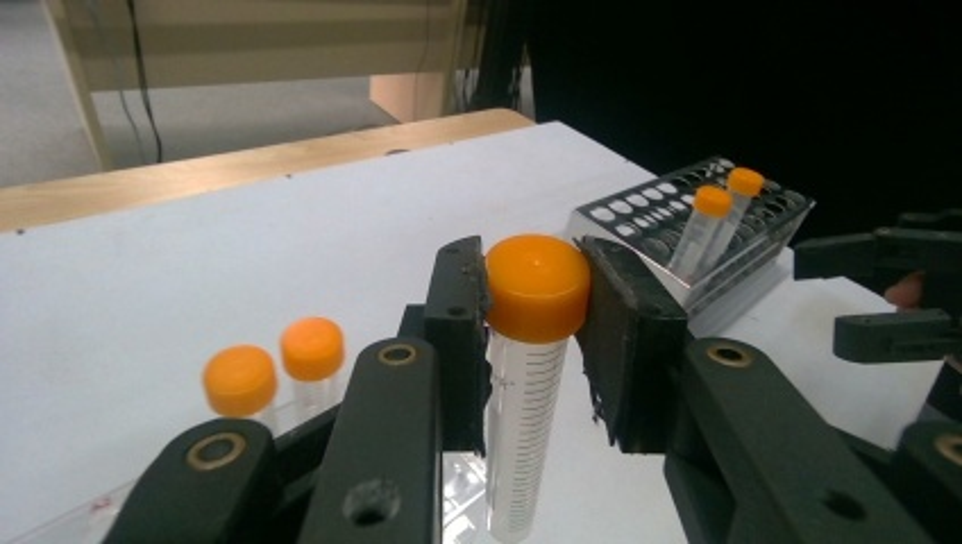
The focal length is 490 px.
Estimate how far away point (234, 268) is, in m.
0.361
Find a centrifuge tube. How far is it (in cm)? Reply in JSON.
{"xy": [239, 370], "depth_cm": 15.2}
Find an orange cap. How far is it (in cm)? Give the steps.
Position in the image: (311, 338)
Endpoints: (282, 349), (343, 349)
Size in pixels = 343 − 282 = 61 px
Actual size ≈ 2.0 cm
Distance from the camera = focal length × actual size ÷ size in pixels = 490 × 2.0 ÷ 61 = 16.1 cm
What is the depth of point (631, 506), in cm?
27.2
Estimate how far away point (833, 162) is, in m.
0.945
